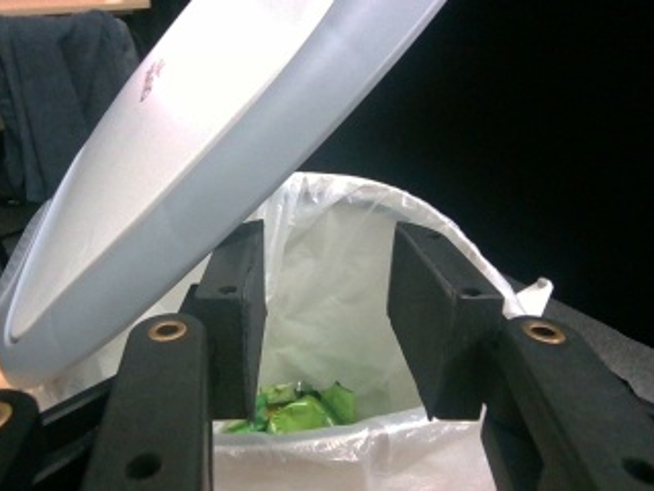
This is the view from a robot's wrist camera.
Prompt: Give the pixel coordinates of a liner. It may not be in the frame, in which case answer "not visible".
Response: (319, 287)

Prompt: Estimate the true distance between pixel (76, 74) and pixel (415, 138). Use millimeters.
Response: 997

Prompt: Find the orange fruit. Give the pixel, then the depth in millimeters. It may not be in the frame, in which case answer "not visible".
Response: not visible

